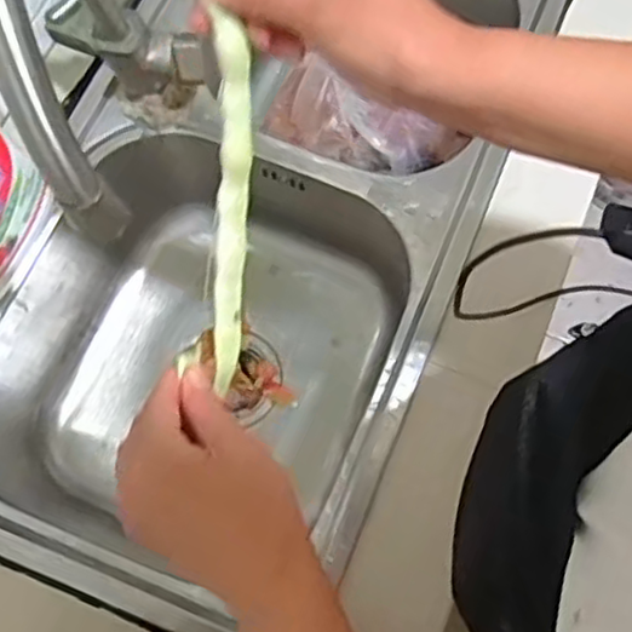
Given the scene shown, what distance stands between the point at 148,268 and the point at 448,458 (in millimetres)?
436

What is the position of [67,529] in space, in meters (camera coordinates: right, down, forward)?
(-0.201, 0.172, 0.706)

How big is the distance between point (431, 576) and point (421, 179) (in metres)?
0.349

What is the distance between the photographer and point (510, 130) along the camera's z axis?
1.264 feet

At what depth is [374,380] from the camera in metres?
0.875

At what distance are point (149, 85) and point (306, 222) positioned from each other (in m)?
0.229

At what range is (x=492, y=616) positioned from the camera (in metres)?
0.483

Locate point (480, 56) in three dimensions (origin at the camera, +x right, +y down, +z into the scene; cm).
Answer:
(7.7, -12.1, 36.1)

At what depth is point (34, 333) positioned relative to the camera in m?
0.812

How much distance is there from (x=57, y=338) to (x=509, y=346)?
17.82 inches

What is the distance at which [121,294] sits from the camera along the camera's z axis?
3.026ft

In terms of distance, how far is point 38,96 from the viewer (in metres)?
0.394

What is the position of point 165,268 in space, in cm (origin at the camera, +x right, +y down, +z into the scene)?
(-17.1, -5.8, 95.6)

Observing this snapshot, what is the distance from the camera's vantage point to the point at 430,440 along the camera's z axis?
69.7cm

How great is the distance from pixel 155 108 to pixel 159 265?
0.219m

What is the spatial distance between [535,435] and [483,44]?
20.2 cm

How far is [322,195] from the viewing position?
0.797m

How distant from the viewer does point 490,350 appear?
695 millimetres
